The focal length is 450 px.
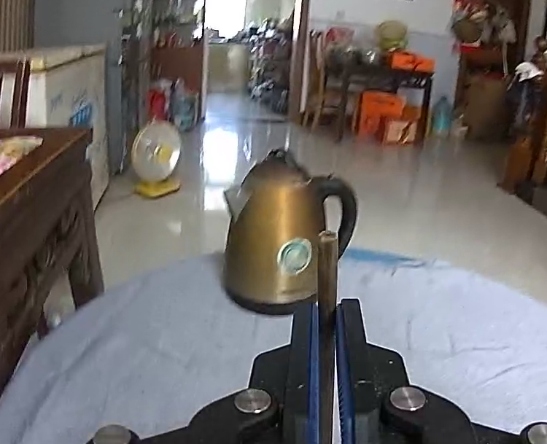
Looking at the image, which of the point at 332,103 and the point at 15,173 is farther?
the point at 332,103

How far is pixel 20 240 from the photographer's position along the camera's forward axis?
55.2 cm

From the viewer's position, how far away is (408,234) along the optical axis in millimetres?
2316

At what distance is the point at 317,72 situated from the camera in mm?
4384

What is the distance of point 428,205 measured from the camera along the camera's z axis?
2727mm

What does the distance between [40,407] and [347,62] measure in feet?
13.05

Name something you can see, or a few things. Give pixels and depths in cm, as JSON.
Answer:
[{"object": "brass-coloured kettle", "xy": [280, 240], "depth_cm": 61.1}, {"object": "round table", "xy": [145, 353], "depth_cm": 55.1}]

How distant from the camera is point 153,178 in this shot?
2.56 metres

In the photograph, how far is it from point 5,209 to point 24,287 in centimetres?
13.1

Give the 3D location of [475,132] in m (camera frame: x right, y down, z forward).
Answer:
(2.239, -0.987, 4.544)

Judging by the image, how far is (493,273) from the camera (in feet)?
6.40

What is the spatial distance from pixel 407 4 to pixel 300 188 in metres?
4.47

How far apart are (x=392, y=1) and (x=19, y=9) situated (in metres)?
3.63

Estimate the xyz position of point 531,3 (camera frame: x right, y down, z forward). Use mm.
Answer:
(3063, -2629, 4264)

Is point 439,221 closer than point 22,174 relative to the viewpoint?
No

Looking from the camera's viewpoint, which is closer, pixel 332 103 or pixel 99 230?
pixel 99 230

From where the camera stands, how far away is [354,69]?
3859mm

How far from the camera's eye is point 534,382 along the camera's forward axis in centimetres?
50.2
